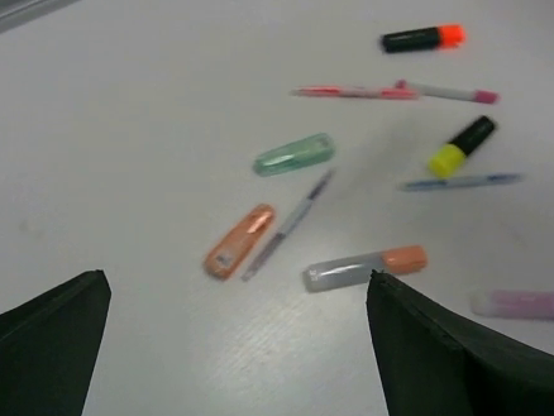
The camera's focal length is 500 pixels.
Q: distance camera the spot at pixel (400, 219)
(Unit: cm) Just the number.
A: 51
Q: Which has the larger depth value, the spot at pixel (272, 307) or the spot at pixel (418, 0)?
A: spot at pixel (418, 0)
Q: delta depth the spot at pixel (498, 52) vs the spot at pixel (409, 304) in cm? Just the number.
A: 53
Q: Q: distance between the spot at pixel (400, 219) and the orange cap near (453, 36) in cm? Just the number.
A: 27
